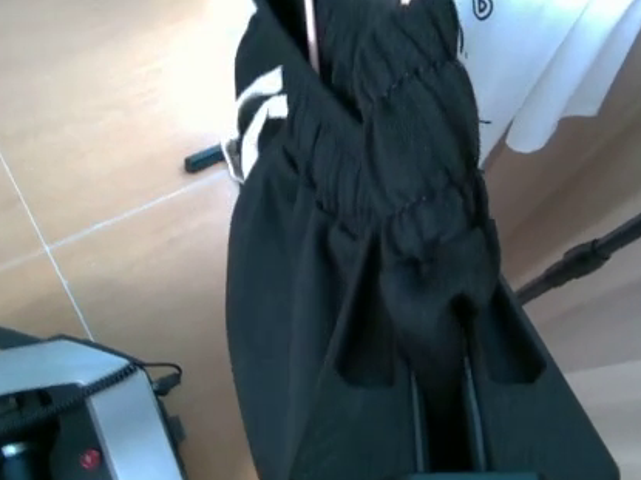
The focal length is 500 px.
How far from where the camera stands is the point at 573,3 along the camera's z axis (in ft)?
1.79

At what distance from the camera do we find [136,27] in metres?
1.60

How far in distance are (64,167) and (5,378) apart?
628 millimetres

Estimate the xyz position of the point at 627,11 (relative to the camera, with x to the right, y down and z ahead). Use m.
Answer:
(0.353, -0.264, 0.532)

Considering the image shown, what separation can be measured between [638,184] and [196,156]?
3.664ft

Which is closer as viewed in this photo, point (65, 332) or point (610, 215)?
point (610, 215)

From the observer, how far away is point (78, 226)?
1.34m

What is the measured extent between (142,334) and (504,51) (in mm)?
1032

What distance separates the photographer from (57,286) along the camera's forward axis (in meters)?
1.26

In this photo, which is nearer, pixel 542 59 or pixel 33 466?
pixel 542 59

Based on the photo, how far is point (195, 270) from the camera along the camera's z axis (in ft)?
4.39

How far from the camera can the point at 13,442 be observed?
0.94m

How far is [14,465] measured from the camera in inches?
35.74

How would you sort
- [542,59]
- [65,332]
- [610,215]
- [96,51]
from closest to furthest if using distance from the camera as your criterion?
[542,59], [610,215], [65,332], [96,51]

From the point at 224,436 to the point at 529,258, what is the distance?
2.641 feet

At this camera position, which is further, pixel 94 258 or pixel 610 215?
pixel 94 258

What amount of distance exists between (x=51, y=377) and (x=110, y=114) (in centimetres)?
78.1

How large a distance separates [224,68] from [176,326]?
802mm

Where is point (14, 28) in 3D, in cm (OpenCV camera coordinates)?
(-86.6, -60.5, 153.6)

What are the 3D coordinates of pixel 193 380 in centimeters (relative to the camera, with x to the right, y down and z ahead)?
(-29.8, 33.8, 123.0)

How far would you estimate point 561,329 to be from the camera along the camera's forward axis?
96.6 cm

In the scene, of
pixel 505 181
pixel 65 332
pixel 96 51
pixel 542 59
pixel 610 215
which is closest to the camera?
pixel 542 59

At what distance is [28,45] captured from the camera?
4.984 feet
